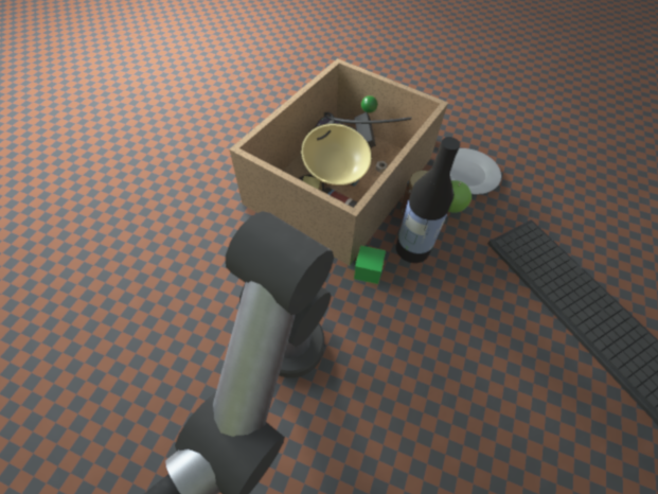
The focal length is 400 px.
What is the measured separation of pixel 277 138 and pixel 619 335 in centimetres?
80.4

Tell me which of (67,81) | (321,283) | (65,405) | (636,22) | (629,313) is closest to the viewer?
(321,283)

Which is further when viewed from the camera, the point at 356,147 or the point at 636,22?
the point at 636,22

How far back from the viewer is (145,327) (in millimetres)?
763

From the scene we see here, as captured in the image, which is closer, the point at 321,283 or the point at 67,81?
the point at 321,283

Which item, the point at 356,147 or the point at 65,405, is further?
the point at 356,147

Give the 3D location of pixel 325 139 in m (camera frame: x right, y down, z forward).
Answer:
(-0.007, -0.249, 0.921)

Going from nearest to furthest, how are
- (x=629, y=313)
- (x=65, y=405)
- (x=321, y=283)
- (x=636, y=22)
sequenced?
(x=321, y=283) < (x=65, y=405) < (x=629, y=313) < (x=636, y=22)

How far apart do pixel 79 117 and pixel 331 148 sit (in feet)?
2.392

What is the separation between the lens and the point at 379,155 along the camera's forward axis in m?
1.042

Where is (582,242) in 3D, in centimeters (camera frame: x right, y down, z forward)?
(57.4, -1.1, 90.5)

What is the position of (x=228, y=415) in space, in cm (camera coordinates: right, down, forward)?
(-12.0, 20.0, 47.4)

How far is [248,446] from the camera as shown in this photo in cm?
46.7

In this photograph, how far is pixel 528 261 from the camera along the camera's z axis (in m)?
0.852

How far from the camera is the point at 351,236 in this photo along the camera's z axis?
2.523 ft

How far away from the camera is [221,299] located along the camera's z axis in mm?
801

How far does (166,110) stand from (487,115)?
3.014 feet

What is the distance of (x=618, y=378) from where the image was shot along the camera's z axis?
722 mm

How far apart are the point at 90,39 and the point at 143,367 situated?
118.1 centimetres

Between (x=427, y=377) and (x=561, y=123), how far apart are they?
868mm

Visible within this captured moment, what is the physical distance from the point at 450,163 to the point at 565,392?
46.1 centimetres

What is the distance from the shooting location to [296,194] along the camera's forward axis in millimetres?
776

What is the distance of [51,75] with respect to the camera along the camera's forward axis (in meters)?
1.204
